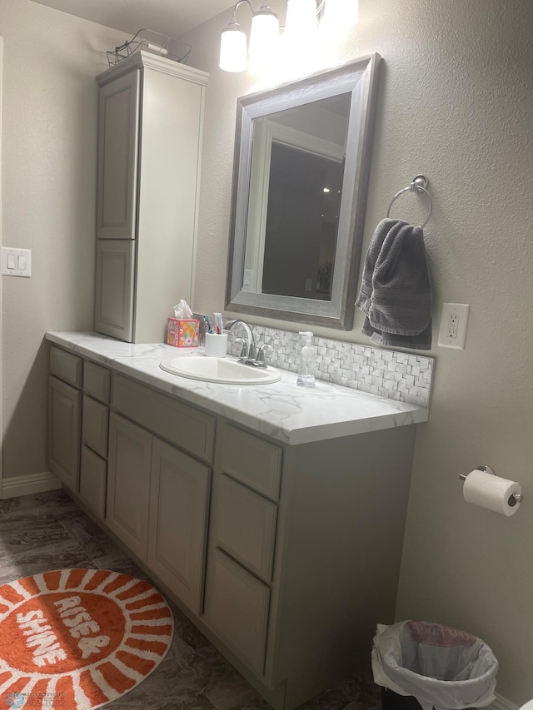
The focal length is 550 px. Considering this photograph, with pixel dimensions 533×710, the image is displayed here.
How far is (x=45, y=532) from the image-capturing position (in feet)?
7.63

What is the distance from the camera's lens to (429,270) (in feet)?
5.19

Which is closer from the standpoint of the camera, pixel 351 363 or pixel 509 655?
pixel 509 655

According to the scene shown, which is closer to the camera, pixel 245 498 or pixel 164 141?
pixel 245 498

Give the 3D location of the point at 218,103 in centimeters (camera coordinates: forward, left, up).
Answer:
(242, 21, 110)

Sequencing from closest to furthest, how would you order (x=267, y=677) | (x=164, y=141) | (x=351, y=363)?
(x=267, y=677)
(x=351, y=363)
(x=164, y=141)

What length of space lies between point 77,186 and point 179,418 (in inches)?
59.5

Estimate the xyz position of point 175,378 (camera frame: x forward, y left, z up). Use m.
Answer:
(1.76, 0.29, -0.07)

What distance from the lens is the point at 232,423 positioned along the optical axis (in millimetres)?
1494

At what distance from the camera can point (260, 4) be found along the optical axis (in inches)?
86.0

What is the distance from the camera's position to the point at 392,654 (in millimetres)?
1374

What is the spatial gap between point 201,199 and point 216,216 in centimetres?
16

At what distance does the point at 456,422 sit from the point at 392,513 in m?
0.33

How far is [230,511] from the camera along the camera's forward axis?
149cm

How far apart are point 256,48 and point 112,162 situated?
89cm

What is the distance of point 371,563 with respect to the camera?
5.19ft

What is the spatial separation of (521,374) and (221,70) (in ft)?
6.02

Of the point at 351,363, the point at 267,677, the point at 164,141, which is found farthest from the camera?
the point at 164,141

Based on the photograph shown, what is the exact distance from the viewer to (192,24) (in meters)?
2.52

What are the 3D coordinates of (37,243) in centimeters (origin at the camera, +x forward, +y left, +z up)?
(255, 106, 52)

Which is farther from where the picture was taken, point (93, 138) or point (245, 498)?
point (93, 138)

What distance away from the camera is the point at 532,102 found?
135 cm

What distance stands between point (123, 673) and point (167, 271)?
1.60 m
